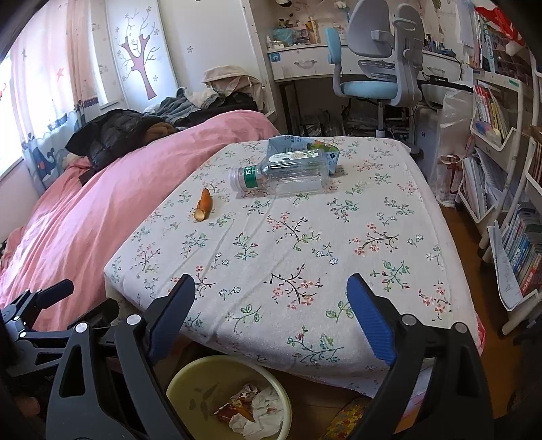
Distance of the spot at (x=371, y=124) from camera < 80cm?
no
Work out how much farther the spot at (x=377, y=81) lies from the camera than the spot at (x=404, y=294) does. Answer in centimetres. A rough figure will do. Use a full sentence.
Taking the spot at (x=404, y=294) as the reference, the spot at (x=377, y=81) is farther away by 50cm.
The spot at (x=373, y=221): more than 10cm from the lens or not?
yes
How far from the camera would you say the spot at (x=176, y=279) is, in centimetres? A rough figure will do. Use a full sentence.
From the look of it, the spot at (x=176, y=279) is 22cm from the camera.
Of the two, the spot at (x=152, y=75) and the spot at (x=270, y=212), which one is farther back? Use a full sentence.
From the camera's viewpoint, the farther of the spot at (x=152, y=75) and the spot at (x=270, y=212) is the spot at (x=152, y=75).
